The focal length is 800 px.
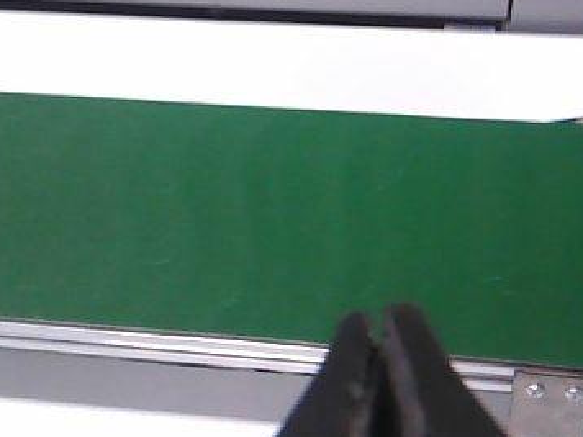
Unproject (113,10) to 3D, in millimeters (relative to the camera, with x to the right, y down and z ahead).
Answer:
(-138, -163, 637)

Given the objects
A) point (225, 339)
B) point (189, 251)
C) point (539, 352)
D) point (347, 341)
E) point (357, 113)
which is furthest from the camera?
point (357, 113)

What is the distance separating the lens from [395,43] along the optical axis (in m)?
0.566

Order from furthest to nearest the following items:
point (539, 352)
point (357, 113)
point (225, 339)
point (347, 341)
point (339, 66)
point (339, 66), point (357, 113), point (225, 339), point (539, 352), point (347, 341)

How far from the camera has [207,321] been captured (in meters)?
0.354

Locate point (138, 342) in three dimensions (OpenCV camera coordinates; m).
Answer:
(-0.064, 0.053, 0.360)

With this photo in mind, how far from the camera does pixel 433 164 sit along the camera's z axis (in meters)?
0.396

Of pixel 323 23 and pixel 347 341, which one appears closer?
pixel 347 341

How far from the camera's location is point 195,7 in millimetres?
615

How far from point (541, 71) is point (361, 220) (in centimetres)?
22.6

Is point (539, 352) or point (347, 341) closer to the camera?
point (347, 341)

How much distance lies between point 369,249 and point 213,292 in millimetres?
72

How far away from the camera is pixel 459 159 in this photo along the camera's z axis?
395 mm

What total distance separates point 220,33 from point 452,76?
0.178 metres

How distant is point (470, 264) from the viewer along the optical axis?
13.96 inches

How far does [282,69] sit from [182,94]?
7.0 centimetres

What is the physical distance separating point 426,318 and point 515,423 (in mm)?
61

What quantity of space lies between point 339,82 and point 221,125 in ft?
0.457

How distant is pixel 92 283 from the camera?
37.5 centimetres

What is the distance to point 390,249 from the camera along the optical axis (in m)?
0.366

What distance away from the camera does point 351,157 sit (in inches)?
15.94

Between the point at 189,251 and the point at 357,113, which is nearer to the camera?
the point at 189,251

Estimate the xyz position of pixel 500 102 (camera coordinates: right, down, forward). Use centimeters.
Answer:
(13.7, -7.6, 51.4)
